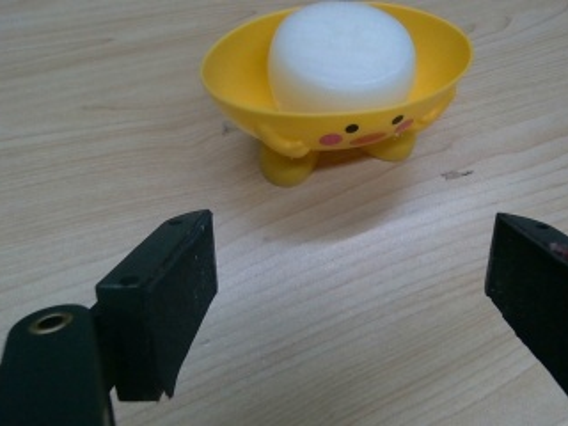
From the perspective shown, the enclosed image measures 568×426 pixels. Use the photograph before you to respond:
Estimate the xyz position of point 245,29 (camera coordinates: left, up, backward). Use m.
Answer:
(0.018, 0.086, -0.182)

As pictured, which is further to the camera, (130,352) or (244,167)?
(244,167)

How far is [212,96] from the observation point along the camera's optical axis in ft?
0.524

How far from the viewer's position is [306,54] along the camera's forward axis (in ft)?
0.528

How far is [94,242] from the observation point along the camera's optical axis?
0.184 metres

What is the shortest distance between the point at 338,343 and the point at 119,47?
0.227 m

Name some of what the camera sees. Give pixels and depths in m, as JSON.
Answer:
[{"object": "puck", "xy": [341, 55], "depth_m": 0.158}, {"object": "bowl", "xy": [240, 68], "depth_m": 0.186}]

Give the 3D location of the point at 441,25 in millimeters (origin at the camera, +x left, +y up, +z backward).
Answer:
(-79, 95, -188)

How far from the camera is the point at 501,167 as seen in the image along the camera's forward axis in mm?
210

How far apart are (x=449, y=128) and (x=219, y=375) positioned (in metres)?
0.184

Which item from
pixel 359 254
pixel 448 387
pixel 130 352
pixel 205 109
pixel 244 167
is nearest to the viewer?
pixel 130 352

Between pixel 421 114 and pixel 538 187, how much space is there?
0.092 metres

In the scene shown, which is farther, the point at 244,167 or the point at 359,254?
the point at 244,167

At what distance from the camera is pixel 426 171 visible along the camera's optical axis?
208 millimetres

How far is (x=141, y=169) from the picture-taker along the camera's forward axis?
0.675 feet

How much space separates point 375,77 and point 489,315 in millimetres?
117

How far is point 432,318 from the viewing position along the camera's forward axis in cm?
16.7

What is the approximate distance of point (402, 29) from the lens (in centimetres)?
17.0
